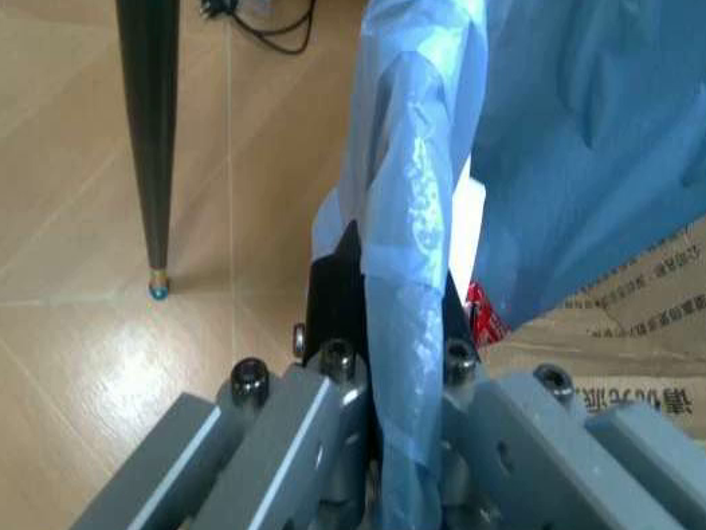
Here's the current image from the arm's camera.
Question: How far away does the spot at pixel (141, 102) sit from the point where this was shot?
A: 77.4 cm
B: 53.0 cm
C: 36.3 cm
D: 24.9 cm
Answer: C

Question: How far away does the spot at pixel (160, 172) sit from the point where this was shot?
A: 44.2 cm
B: 94.1 cm
C: 20.7 cm
D: 200.3 cm
Answer: A

Question: How far away does the spot at pixel (224, 227) sit from the point where this was shot?
A: 53.5 cm
B: 150.8 cm
C: 75.6 cm
D: 106.8 cm
Answer: C

